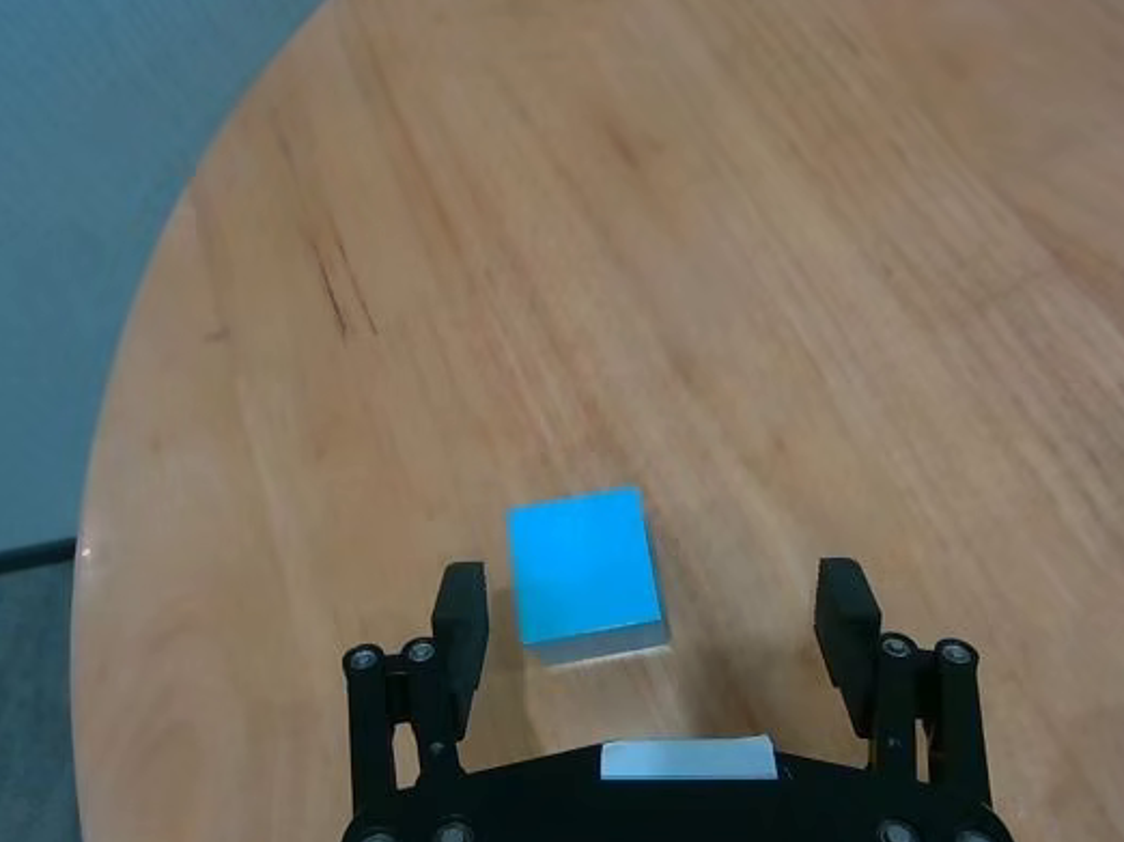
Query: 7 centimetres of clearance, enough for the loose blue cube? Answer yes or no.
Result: yes
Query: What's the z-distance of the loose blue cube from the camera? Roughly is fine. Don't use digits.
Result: eighteen centimetres
